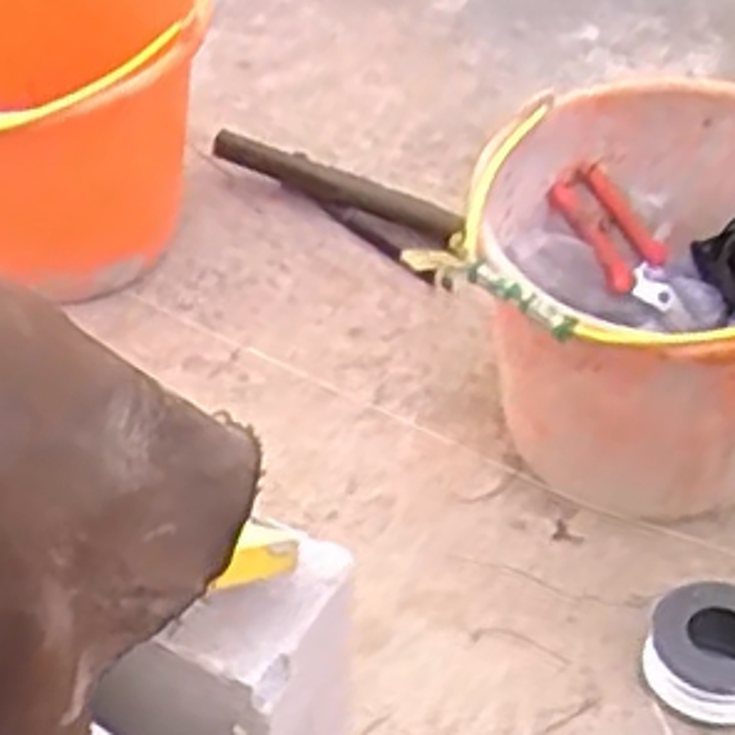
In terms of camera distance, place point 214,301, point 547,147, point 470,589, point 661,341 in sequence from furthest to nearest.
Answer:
point 214,301
point 547,147
point 470,589
point 661,341

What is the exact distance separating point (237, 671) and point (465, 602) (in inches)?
12.51

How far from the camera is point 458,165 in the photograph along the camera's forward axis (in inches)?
52.11

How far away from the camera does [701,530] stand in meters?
1.02

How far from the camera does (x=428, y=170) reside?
1.34 meters

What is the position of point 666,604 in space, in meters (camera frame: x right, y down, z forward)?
(0.196, 0.155, 0.906)

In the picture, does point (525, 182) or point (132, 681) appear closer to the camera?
point (132, 681)

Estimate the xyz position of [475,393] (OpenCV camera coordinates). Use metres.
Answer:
(0.086, 0.021, 1.118)

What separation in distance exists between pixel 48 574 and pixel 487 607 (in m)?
0.64

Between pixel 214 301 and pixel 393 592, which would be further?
pixel 214 301

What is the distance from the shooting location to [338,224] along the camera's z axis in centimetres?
128.3

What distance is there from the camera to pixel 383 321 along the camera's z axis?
1181 mm

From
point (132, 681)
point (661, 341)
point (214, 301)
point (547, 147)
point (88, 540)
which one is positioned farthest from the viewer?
point (214, 301)

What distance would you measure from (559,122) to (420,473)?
0.28 m

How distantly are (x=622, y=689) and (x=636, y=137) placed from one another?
0.41m

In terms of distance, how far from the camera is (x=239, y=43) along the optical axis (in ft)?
5.21

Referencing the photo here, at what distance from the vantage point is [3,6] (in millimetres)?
1186

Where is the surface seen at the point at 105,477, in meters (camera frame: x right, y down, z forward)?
(-0.067, 0.028, 0.353)

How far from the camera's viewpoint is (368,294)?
1.20 m

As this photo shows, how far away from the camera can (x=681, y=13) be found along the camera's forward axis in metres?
1.52

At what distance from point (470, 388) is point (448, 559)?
0.609 ft

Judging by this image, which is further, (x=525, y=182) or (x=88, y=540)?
(x=525, y=182)

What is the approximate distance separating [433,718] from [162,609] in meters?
0.53
